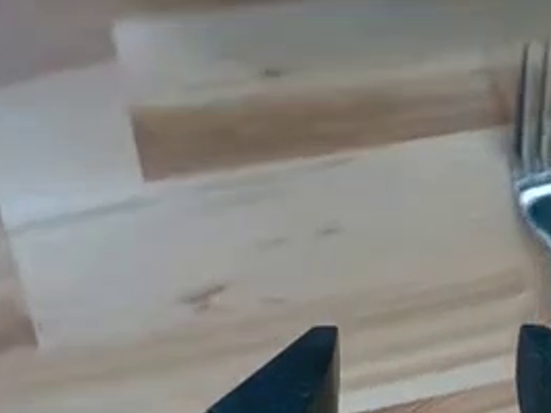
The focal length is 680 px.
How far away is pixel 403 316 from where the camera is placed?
0.219m

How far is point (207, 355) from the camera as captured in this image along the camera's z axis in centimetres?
21.8

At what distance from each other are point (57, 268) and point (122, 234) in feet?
0.070

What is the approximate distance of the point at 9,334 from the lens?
21.3cm

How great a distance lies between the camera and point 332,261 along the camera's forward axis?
0.700 ft

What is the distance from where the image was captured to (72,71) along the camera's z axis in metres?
0.197

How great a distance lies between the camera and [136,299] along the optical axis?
0.213 metres

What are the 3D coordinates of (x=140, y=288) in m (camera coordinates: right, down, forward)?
(-0.040, 0.025, 0.212)

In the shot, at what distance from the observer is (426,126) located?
20.5 centimetres

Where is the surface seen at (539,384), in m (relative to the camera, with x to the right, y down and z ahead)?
(0.036, 0.025, 0.088)

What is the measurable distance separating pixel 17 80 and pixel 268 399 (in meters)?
0.149

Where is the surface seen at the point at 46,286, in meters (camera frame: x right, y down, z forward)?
(-0.067, 0.024, 0.211)

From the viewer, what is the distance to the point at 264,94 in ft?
0.659

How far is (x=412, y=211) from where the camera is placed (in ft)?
0.693

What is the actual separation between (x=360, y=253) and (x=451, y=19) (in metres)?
0.076

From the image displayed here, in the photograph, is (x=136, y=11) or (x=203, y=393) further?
(x=203, y=393)

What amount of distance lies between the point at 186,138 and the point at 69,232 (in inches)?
1.73

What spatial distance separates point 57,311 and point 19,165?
1.76 inches

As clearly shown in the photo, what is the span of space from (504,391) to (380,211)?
8.1 centimetres

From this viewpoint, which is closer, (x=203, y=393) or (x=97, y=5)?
(x=97, y=5)
